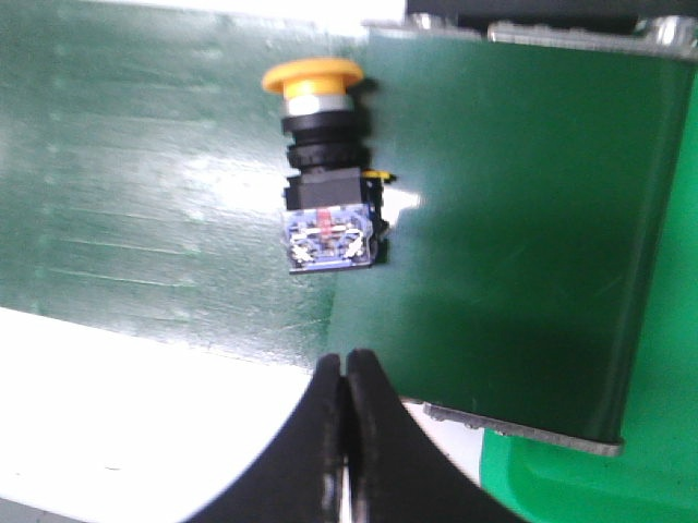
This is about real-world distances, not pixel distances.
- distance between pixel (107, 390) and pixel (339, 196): 20.8 centimetres.
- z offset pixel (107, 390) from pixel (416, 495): 25.8 centimetres.
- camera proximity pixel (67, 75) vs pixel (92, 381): Pixel (67, 75).
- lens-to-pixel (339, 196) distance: 21.1 centimetres.
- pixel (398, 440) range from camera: 7.8 centimetres.
